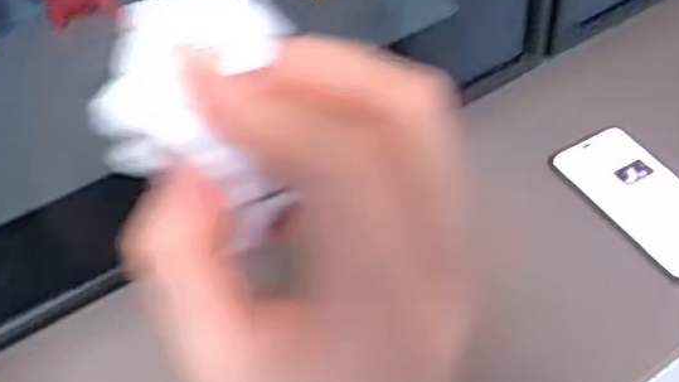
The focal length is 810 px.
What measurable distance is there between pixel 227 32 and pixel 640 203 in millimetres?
592

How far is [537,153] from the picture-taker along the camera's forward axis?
75.5 cm

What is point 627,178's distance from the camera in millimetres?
705

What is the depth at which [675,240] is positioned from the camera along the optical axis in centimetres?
64.9

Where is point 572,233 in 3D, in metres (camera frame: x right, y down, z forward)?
(0.216, 0.040, 0.731)

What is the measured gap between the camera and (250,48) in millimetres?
171

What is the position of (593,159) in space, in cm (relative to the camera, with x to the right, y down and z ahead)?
(23.4, -2.9, 72.3)

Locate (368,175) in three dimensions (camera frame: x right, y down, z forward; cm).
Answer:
(0.6, -0.3, 15.8)

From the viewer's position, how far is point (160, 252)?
0.586ft

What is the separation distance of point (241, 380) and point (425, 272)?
4.8 centimetres

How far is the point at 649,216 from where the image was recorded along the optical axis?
0.68 m

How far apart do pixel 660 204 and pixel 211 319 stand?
0.59m

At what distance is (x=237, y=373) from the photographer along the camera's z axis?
0.590 ft

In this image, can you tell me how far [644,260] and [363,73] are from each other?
1.771 feet

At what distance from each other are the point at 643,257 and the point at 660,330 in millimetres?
62

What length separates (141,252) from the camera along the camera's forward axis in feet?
0.59

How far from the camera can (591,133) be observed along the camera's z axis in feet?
2.44
